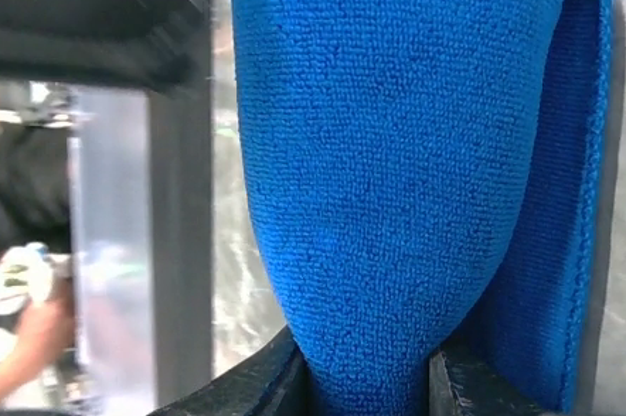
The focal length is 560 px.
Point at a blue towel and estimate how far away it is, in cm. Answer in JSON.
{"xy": [404, 48], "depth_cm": 9.3}
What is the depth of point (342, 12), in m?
0.090
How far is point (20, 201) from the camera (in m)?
0.925
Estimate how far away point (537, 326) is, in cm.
12.4
